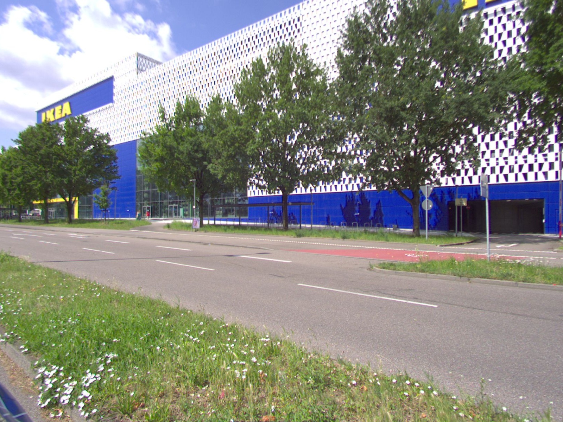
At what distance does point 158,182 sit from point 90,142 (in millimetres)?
17382

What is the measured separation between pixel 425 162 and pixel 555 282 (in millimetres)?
17821

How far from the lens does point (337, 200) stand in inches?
1679

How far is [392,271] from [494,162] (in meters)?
29.2

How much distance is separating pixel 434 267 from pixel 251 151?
1816 cm

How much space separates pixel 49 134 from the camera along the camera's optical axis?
47657 millimetres

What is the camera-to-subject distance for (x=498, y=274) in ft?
29.9

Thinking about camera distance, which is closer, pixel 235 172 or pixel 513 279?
pixel 513 279

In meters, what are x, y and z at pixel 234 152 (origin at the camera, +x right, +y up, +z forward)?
(-3.69, 4.46, 27.57)

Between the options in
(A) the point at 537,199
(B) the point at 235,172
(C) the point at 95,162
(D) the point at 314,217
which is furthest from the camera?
(C) the point at 95,162

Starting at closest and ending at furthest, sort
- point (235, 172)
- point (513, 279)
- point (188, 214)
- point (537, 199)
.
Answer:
1. point (513, 279)
2. point (235, 172)
3. point (537, 199)
4. point (188, 214)

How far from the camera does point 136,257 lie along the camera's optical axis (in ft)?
42.0

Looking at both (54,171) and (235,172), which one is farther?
(54,171)

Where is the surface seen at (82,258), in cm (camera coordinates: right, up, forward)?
(-685, -160, 1187)

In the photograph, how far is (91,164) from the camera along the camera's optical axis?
5217cm

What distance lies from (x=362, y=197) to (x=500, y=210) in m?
15.3

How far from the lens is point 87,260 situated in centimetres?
1155

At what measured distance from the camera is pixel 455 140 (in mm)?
26661

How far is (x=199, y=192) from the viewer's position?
38.4 metres

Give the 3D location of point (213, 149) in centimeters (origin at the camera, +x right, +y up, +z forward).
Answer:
(-671, 586, 3438)

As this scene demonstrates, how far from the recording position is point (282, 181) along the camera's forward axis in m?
28.8

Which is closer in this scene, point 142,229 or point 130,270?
point 130,270

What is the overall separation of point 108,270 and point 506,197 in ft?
114
